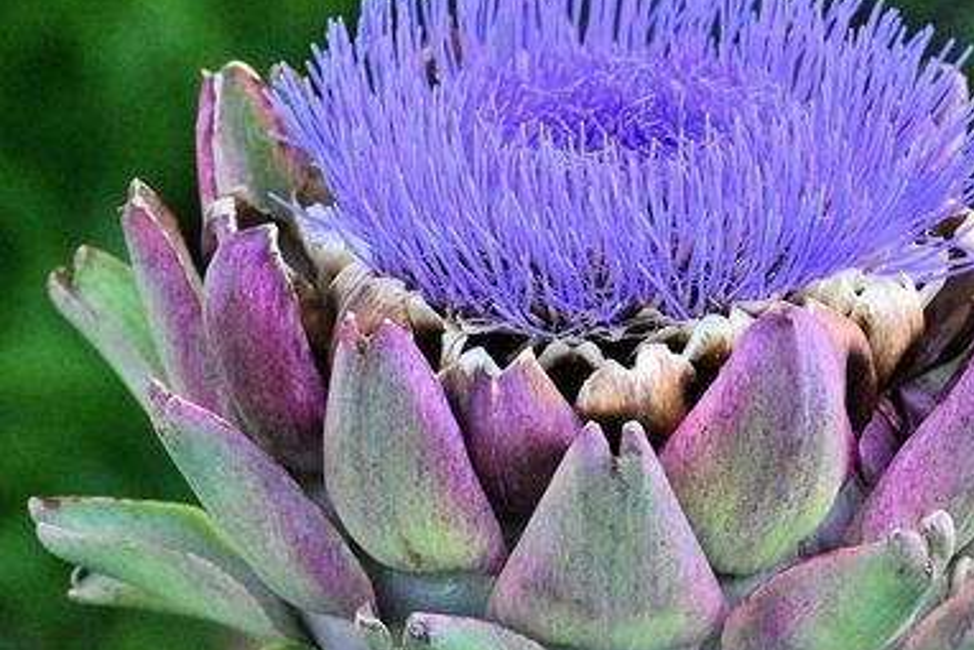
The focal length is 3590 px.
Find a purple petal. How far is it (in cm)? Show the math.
Pixel: (766, 444)
Endpoints: (725, 572), (806, 312)
Apparent span = √((806 - 725)² + (572 - 312)²) = 272 px
Actual span ≈ 3.3 cm
Distance from the camera = focal length · actual span / apparent span = 3590 · 3.3 / 272 = 43.6 cm
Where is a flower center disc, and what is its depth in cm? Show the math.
Pixel: (618, 103)
Endpoints: (485, 103), (768, 98)
Apparent span = √((768 - 485)² + (103 - 98)²) = 283 px
Actual span ≈ 3.8 cm
Distance from the camera = focal length · actual span / apparent span = 3590 · 3.8 / 283 = 48.2 cm
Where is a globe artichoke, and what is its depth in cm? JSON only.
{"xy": [625, 409], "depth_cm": 44.4}
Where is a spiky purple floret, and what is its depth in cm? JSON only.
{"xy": [633, 136], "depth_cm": 46.9}
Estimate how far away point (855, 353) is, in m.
0.452
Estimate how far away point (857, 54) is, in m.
0.474
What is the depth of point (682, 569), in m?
0.439
